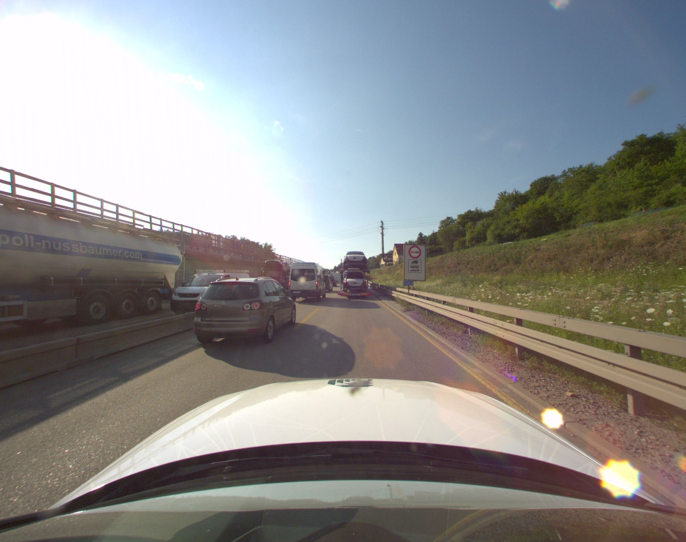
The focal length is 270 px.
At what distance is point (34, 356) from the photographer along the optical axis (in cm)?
438

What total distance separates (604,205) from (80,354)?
63183mm

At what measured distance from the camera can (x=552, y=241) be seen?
28.5 metres

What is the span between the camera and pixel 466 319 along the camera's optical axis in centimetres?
632

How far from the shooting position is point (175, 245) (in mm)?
14661

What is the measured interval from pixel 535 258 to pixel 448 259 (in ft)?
71.9

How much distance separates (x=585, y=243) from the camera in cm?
2384

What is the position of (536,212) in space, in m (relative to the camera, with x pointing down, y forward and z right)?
(-11.16, 52.71, 37.60)

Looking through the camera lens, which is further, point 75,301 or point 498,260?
point 498,260

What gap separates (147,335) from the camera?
6769 mm

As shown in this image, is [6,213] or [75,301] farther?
[75,301]

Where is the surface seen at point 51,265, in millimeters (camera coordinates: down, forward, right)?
(-146, 8290, -8709)

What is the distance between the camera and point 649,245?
734 inches

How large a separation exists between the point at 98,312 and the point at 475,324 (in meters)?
12.1

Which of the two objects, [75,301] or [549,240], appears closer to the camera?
[75,301]

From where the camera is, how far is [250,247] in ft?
138

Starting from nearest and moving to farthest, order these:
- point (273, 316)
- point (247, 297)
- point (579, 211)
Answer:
point (247, 297)
point (273, 316)
point (579, 211)

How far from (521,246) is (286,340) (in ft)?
112

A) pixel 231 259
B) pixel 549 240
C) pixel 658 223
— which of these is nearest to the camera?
pixel 658 223

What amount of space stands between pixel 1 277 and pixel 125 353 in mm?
4863

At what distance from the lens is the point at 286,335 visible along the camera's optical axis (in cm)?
742

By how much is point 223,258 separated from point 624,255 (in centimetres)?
3777

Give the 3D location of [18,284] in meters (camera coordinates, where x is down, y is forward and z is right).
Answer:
(0.39, 7.85, -9.16)
